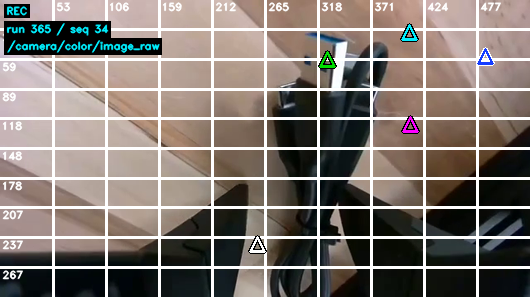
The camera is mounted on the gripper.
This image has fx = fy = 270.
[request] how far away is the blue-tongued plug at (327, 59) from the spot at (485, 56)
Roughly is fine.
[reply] Approximately 0.07 m.
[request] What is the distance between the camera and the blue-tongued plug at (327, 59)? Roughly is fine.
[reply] Approximately 0.07 m.
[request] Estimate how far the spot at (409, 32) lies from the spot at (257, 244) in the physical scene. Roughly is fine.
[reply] Approximately 0.10 m.
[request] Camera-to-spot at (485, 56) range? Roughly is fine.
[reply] Approximately 0.10 m.
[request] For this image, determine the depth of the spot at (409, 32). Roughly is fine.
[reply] Approximately 0.09 m.
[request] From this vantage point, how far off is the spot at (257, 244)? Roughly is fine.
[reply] Approximately 0.12 m.
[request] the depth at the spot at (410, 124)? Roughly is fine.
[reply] Approximately 0.11 m.
